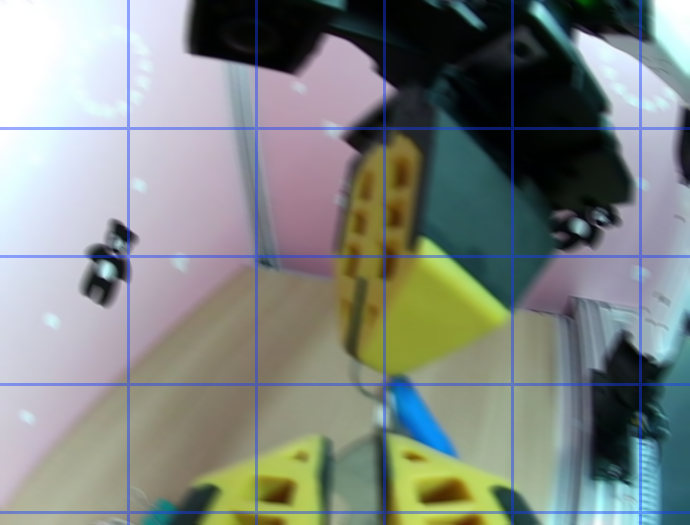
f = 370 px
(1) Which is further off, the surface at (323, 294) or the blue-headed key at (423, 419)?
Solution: the surface at (323, 294)
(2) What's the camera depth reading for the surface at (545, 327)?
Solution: 56.2 cm
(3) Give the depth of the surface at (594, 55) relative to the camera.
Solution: 40.2 cm
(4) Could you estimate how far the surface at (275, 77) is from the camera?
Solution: 66.9 cm
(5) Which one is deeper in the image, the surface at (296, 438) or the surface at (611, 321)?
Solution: the surface at (611, 321)
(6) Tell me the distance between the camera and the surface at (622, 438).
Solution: 33.4 cm
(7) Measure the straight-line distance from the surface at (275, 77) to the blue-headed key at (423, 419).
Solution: 75.1 cm
